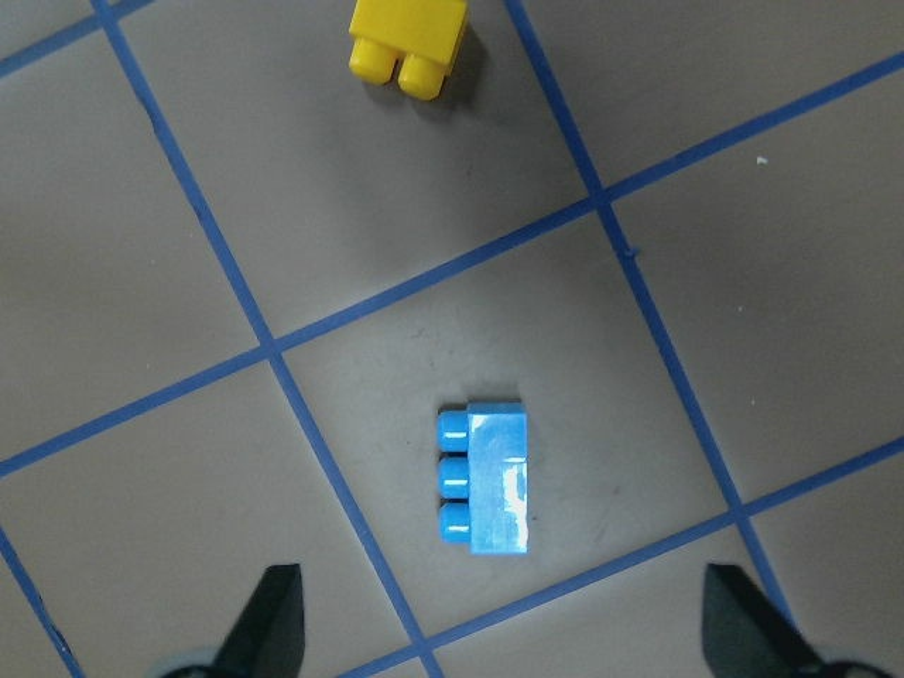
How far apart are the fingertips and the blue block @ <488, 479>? That's about 0.257 m.
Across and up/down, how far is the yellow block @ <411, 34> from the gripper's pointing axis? Go 0.040 m to the left and 0.211 m up.
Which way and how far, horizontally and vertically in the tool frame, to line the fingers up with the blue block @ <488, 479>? The in-plane displacement from the gripper axis to the blue block @ <488, 479> amounts to 0.006 m to the right and 0.059 m down.
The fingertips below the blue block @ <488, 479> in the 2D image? Yes.
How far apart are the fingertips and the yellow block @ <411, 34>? That's about 0.330 m.
